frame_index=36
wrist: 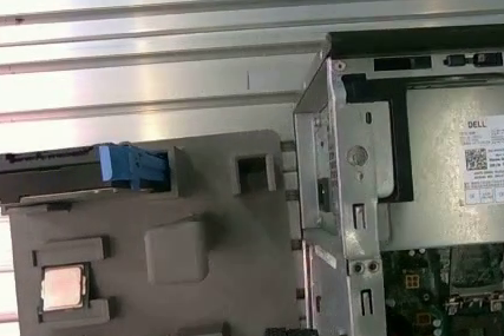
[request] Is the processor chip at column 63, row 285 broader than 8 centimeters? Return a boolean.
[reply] false
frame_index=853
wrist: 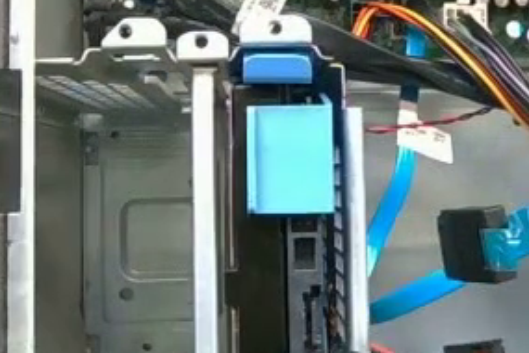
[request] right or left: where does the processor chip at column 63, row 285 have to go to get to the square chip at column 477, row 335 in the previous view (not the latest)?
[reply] right
